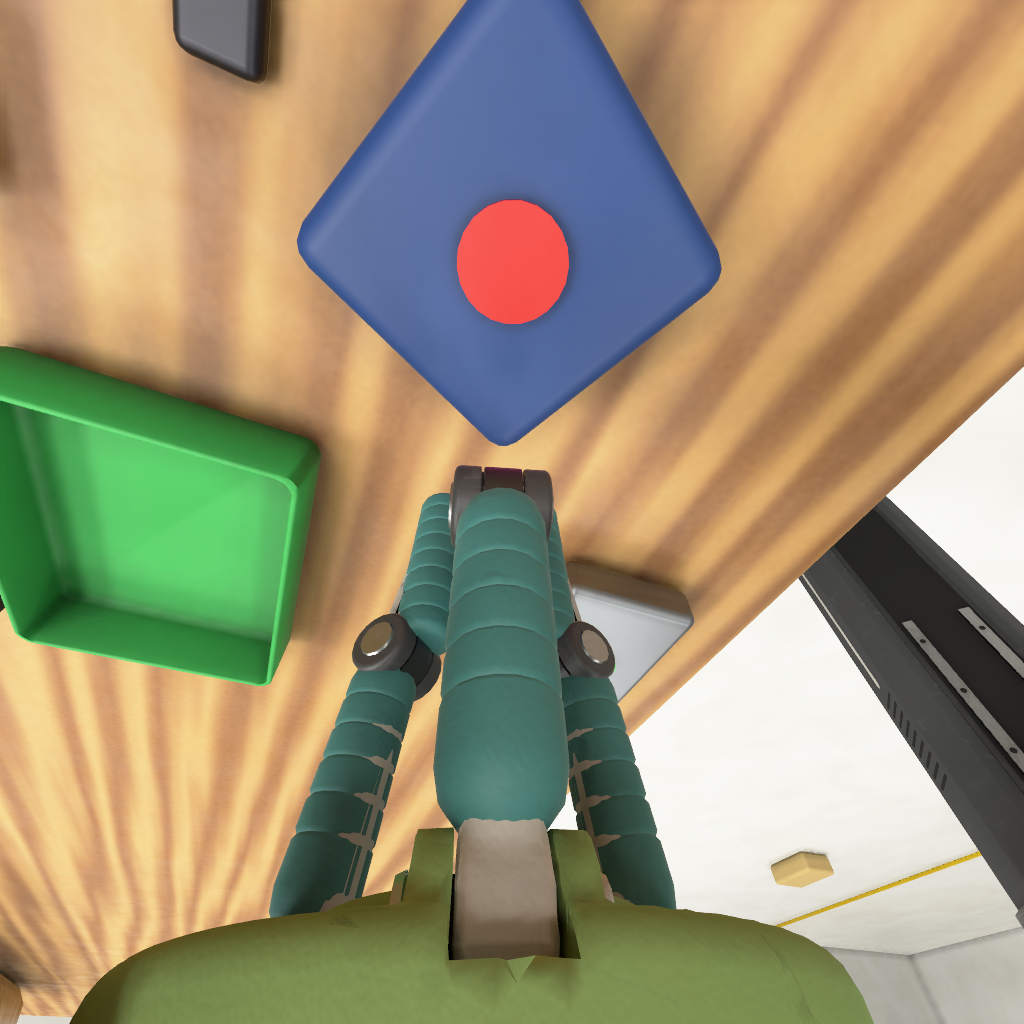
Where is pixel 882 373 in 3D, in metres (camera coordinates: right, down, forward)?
(0.158, -0.059, 0.204)

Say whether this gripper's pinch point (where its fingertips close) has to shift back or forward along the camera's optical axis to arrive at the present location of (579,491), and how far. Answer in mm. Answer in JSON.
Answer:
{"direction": "forward", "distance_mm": 110}

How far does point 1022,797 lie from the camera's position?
1.356ft

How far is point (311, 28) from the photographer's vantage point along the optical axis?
139 mm

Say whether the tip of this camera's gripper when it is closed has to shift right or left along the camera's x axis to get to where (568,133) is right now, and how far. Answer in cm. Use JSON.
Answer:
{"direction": "right", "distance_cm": 1.9}

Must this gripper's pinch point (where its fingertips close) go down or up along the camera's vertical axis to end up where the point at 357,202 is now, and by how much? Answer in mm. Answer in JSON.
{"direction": "up", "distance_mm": 80}

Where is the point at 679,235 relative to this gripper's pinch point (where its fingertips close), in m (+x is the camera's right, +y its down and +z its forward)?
(0.050, -0.074, -0.004)

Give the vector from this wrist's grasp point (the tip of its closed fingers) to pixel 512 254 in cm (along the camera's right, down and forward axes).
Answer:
(0.6, -6.9, -0.4)

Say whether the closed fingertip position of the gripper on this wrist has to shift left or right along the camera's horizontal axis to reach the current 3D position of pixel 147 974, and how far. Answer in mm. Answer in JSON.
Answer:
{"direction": "left", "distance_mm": 21}

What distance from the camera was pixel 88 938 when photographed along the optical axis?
2.586 ft

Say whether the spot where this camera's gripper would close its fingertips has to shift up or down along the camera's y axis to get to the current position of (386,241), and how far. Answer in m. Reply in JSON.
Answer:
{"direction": "up", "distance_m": 0.073}

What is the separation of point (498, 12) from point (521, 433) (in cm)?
10.1

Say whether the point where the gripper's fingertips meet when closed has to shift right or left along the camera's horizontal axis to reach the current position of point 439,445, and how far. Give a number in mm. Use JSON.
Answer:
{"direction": "left", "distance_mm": 28}

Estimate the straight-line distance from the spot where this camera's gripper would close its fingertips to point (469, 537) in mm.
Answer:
65

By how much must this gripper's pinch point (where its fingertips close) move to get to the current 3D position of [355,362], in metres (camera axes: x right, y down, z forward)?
(-0.060, -0.064, 0.069)

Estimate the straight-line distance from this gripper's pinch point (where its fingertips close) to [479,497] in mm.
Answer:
59

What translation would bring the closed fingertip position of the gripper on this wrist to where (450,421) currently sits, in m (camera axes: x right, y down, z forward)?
(-0.022, -0.042, 0.086)

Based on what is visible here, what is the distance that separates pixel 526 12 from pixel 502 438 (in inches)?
4.03

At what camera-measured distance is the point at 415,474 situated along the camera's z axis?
23.4cm

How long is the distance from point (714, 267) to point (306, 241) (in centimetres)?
11.1
